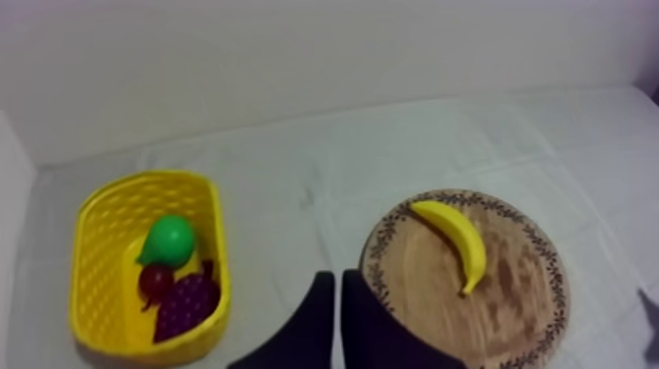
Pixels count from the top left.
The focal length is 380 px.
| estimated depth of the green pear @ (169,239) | 44cm |
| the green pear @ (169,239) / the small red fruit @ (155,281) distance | 6cm |
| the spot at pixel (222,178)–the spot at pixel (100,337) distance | 32cm |
